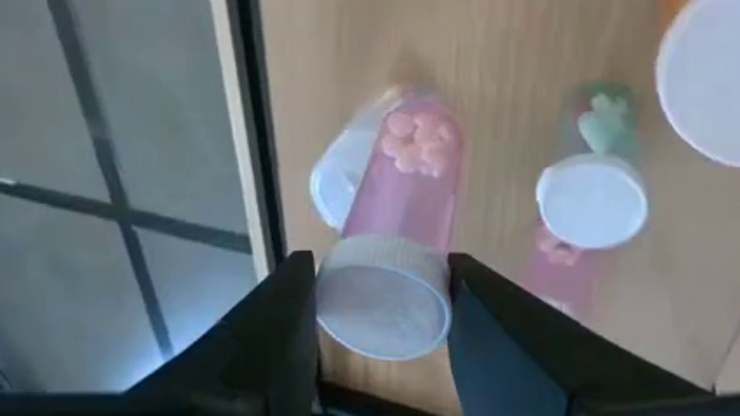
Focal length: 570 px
**Question:** How wide is the small pink medicine bottle @ (385, 270), for grasping purposes?
Options: 0.02 m | 0.04 m
**Answer:** 0.02 m

**Question:** depth from camera for the white cap @ (385, 314)
Options: 0.06 m | 0.10 m
**Answer:** 0.10 m

